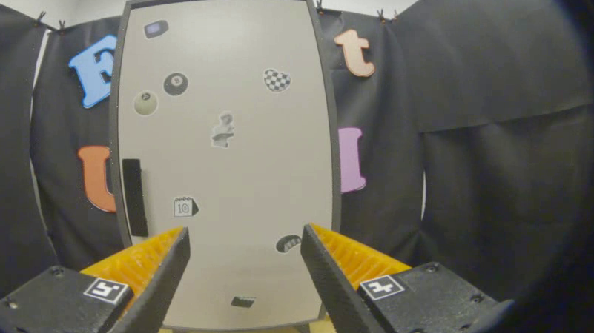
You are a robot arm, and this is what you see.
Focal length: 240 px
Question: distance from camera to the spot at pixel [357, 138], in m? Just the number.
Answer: 1.065

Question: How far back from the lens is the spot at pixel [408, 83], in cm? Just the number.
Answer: 105.2

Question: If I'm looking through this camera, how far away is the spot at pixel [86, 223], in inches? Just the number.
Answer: 29.8

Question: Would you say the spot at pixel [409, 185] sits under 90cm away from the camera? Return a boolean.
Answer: false

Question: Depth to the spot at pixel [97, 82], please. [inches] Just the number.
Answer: 29.8

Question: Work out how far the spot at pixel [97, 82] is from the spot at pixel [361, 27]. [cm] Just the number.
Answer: 140.3

